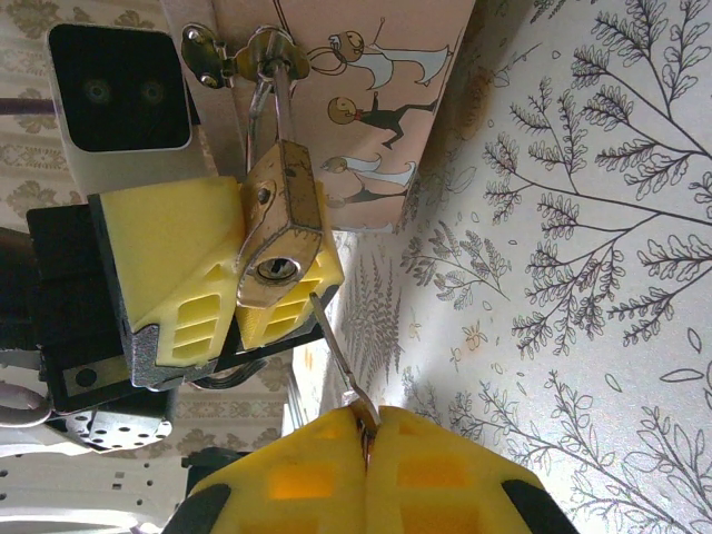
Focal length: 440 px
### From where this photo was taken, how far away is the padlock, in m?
0.084 metres

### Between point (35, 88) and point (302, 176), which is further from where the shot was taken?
Point (35, 88)

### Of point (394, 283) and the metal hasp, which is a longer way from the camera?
Point (394, 283)

